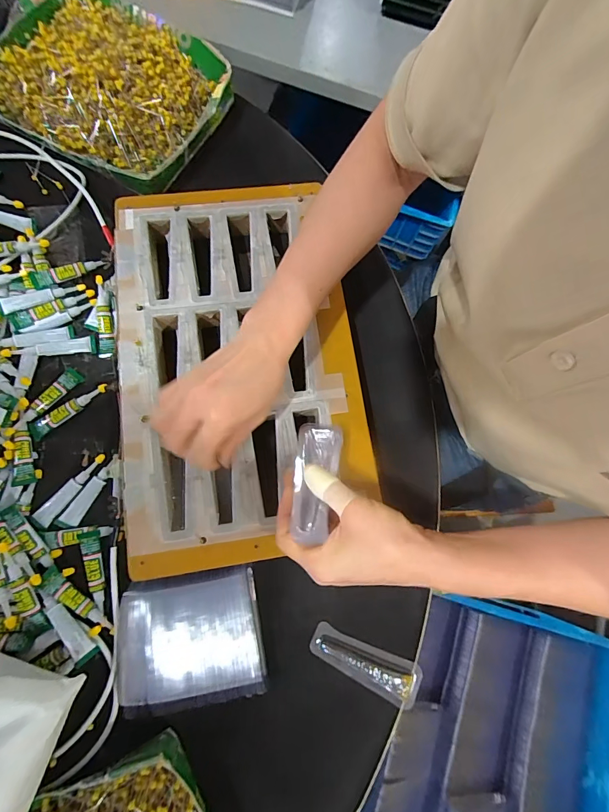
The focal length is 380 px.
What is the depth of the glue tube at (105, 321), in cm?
39.5
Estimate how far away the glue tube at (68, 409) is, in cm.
37.6
